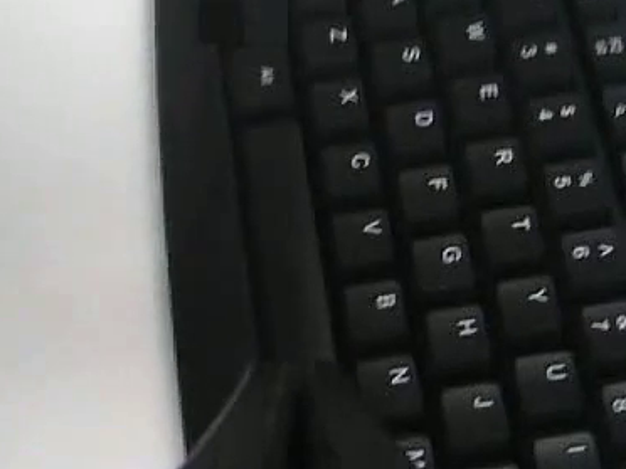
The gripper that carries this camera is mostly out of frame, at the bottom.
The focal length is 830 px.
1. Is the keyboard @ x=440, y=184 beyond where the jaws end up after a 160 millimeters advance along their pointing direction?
No.
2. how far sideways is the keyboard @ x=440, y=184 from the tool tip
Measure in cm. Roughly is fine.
Measured sideways from the fingers, the position of the keyboard @ x=440, y=184 is 4 centimeters to the right.
